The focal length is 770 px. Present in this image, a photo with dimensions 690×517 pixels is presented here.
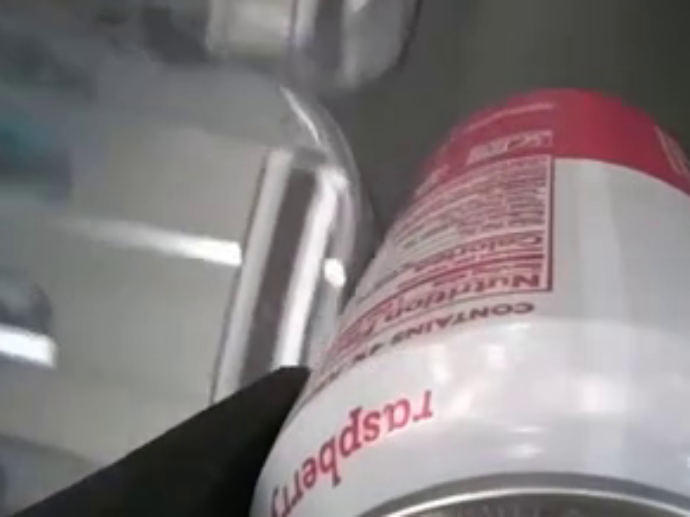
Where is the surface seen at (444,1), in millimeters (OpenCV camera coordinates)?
(33, -85, 254)

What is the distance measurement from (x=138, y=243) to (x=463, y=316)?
213mm

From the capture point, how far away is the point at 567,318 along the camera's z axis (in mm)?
74

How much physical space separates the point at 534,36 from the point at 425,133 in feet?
0.158

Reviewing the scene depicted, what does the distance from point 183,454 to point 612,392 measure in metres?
0.043

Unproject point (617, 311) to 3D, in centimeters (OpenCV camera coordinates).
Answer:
(2.8, 0.5, 7.5)

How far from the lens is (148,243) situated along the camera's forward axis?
0.903 ft

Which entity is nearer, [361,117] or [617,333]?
[617,333]

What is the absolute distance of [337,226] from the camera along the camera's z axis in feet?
0.859

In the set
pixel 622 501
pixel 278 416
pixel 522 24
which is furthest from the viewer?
pixel 522 24

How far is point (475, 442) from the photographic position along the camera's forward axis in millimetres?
68

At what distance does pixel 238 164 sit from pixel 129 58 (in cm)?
5.1

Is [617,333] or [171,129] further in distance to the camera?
[171,129]

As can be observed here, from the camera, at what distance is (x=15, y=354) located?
0.285 m

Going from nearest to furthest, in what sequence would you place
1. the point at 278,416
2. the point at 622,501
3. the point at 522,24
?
the point at 622,501
the point at 278,416
the point at 522,24

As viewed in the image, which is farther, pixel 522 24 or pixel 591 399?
pixel 522 24

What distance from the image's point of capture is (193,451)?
0.269 ft

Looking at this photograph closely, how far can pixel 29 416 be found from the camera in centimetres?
28.5

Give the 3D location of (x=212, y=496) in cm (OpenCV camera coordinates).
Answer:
(-1.2, 2.3, 7.7)

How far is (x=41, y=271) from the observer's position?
283 millimetres

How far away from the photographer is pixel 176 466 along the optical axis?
7.9cm

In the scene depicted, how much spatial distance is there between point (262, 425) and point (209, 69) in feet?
0.656
